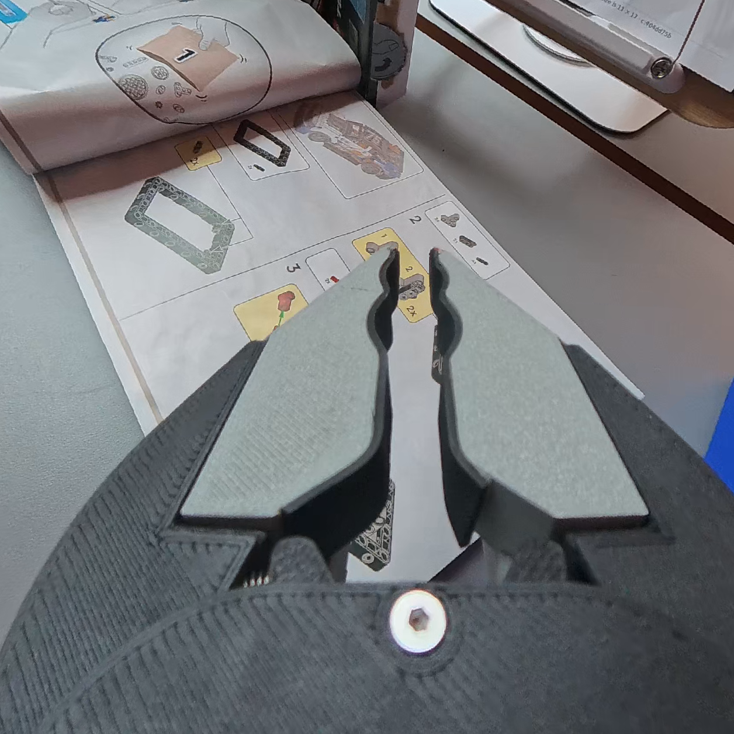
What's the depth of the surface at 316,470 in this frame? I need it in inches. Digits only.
2.9
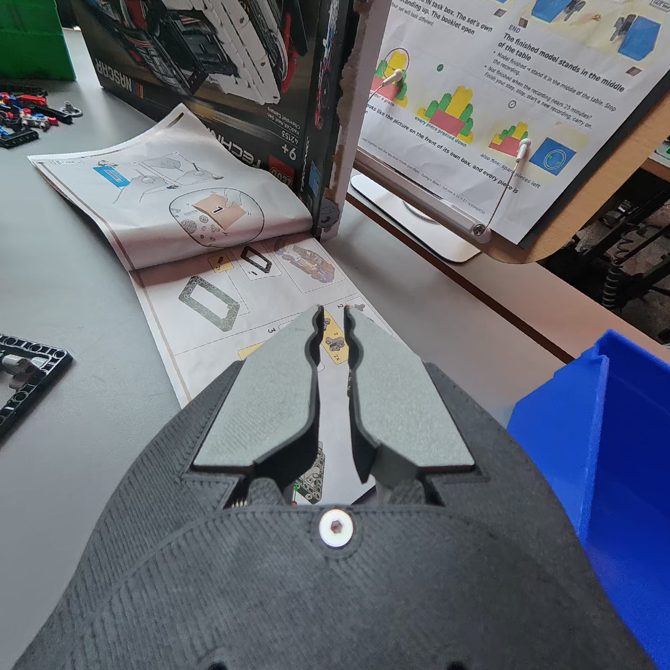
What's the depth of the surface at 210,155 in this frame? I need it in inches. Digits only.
14.2
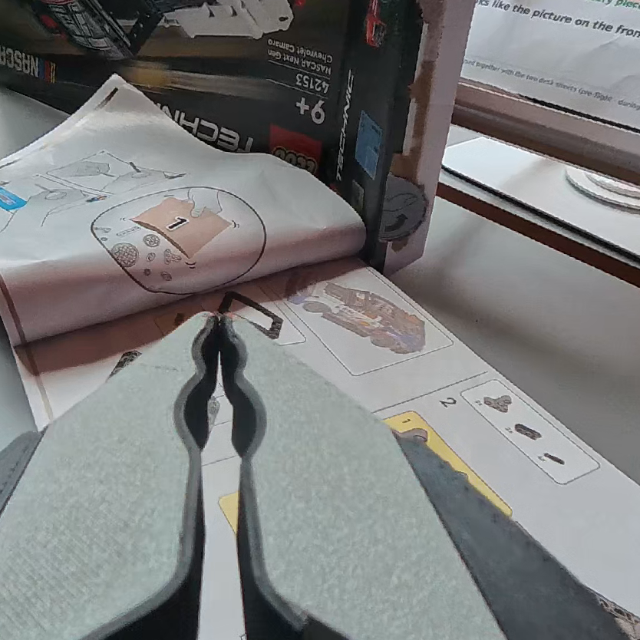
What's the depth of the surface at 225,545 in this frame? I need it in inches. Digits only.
7.7
